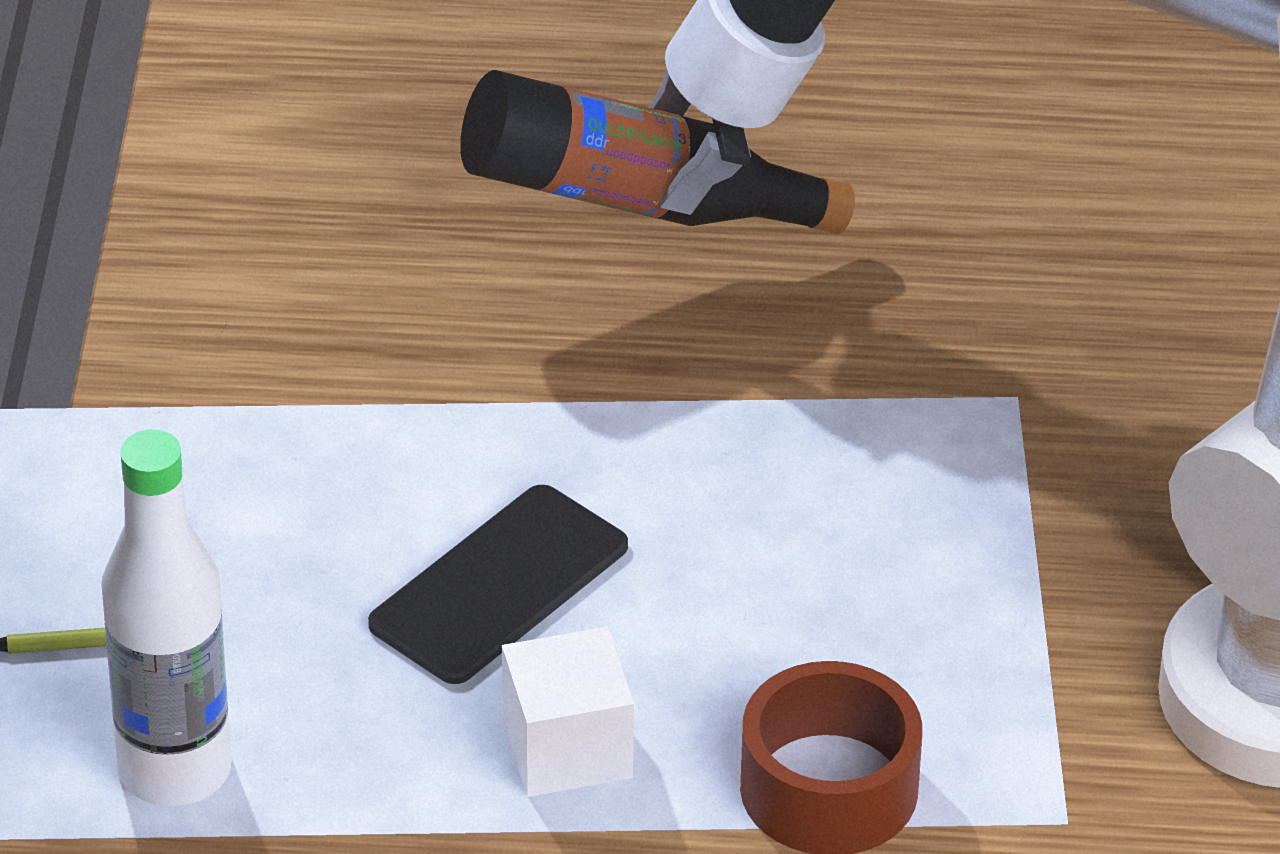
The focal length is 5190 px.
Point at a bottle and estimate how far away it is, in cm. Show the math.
Location: (626, 157)
Endpoints: (464, 117), (853, 210)
Size in pixels = √((853 - 464)² + (210 - 117)²) = 400 px
Physical size ≈ 23.7 cm
Depth = focal length × physical size / size in pixels = 5190 × 23.7 / 400 = 307.5 cm
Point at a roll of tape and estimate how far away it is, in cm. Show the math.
Location: (835, 712)
Endpoints: (741, 754), (920, 761)
Size in pixels = √((920 - 741)² + (761 - 754)²) = 179 px
Physical size ≈ 9.2 cm
Depth = focal length × physical size / size in pixels = 5190 × 9.2 / 179 = 266.7 cm
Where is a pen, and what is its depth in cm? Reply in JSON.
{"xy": [53, 640], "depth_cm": 278.7}
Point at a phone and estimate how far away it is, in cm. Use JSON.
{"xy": [497, 583], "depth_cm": 282.2}
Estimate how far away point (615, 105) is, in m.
2.920
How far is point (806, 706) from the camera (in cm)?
273.7
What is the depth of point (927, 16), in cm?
318.6
